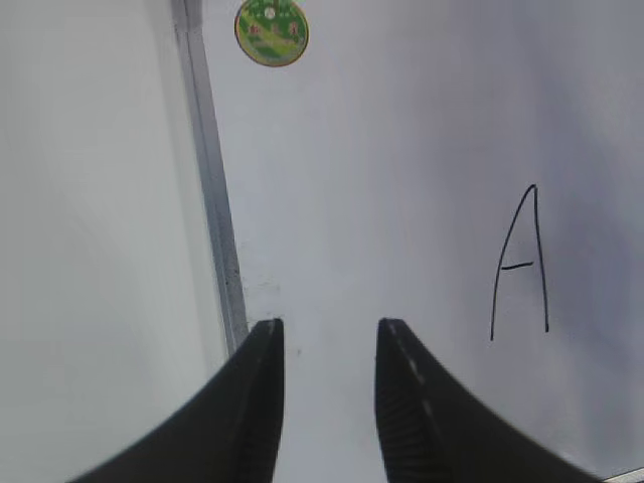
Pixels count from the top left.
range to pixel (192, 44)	360 millimeters
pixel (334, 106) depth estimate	381 millimeters
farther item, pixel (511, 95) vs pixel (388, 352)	pixel (511, 95)
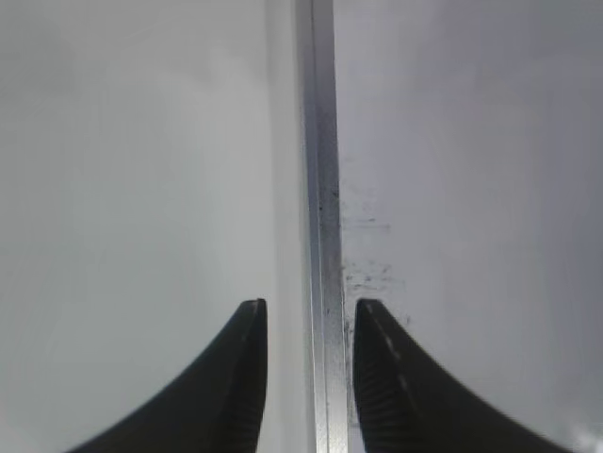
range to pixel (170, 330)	246 millimeters
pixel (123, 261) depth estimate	243 millimeters
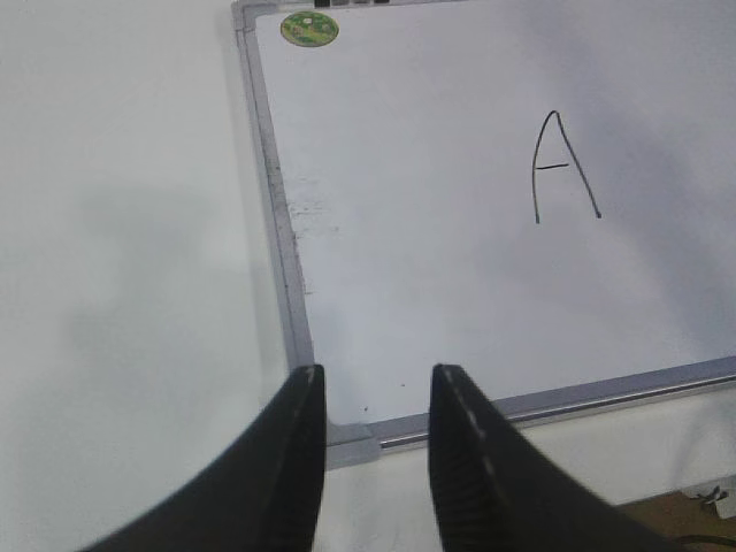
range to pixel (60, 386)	355 millimeters
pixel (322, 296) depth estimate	395 millimeters
